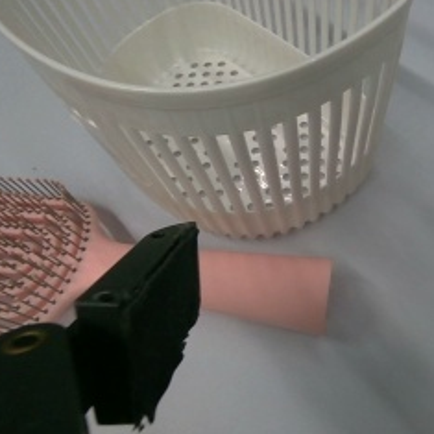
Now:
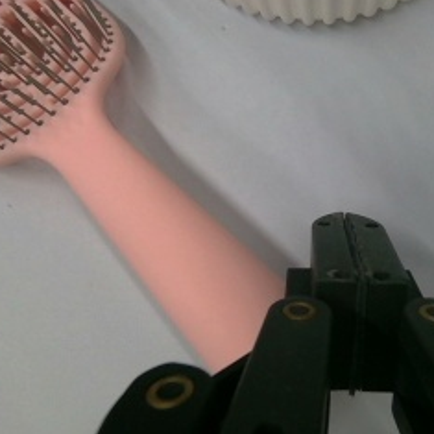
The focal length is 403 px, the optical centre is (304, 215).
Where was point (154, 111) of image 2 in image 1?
hidden
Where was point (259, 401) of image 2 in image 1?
on the gripper
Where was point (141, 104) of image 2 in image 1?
hidden
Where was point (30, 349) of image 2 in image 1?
out of view
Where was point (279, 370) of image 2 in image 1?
on the gripper
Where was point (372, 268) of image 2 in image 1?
on the gripper
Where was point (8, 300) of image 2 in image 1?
out of view
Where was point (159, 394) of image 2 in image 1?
on the gripper
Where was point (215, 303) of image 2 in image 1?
out of view
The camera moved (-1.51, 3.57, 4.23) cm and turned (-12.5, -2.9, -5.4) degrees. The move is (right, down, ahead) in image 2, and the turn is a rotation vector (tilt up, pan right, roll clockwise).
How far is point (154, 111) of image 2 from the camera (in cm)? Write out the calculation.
Same point in image 1: hidden, so can't triangulate
Estimated depth ≈ 14.3 cm
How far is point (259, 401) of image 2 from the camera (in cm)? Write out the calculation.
Same point in image 1: it moves with the camera, so can't triangulate
Estimated depth ≈ 5.1 cm
